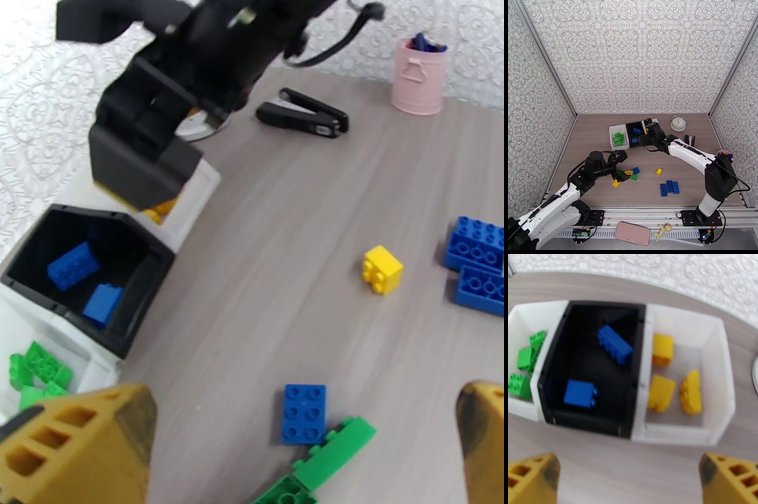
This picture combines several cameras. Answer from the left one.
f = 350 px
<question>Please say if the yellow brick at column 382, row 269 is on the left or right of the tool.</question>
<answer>right</answer>
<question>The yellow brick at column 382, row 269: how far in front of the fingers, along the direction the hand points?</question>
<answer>7.7in</answer>
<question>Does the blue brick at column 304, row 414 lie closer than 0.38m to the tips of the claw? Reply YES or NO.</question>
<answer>YES</answer>
